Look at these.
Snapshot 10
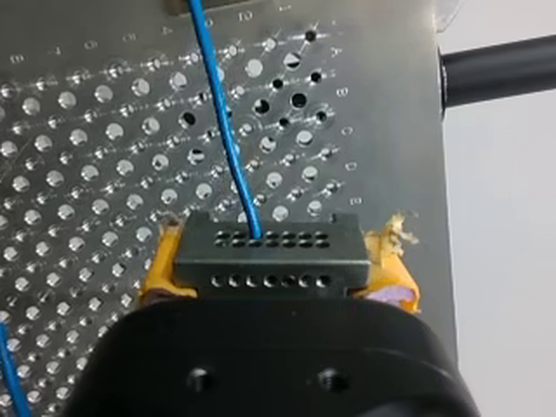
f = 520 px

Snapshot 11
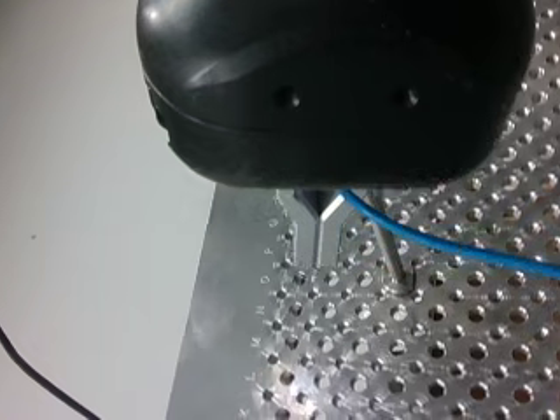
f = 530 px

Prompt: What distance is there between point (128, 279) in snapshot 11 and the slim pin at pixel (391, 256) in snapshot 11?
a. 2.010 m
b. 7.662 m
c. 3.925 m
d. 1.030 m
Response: d.

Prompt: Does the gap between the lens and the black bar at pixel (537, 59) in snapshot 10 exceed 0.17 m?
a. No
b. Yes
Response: b.

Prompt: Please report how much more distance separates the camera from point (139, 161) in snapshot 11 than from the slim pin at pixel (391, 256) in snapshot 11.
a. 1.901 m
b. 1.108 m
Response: b.

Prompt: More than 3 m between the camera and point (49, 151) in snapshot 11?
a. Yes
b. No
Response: b.

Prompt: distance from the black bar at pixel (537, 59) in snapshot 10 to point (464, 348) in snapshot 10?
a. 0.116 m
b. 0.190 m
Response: b.

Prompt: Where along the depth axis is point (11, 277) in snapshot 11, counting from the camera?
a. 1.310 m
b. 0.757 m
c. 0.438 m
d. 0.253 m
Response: a.

